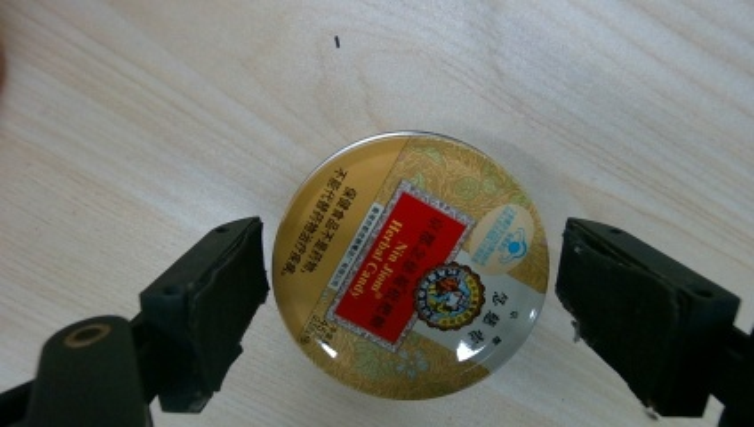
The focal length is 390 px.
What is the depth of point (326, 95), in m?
0.112
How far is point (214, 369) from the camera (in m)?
0.068
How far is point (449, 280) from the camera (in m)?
0.097
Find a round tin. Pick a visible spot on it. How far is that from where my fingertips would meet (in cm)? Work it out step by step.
Where the fingertips would meet: pixel (406, 235), depth ≈ 11.2 cm
Round tin: pixel (409, 255), depth ≈ 9.6 cm
Ahead = object depth − fingertip depth = 9.6 − 11.2 = -1.6 cm
Right of the fingertips ≈ -0.1 cm
Down from the fingertips ≈ 0.4 cm
Total distance = √(ahead² + right² + down²) = √((-1.6)² + (-0.1)² + 0.4²) = 1.7 cm
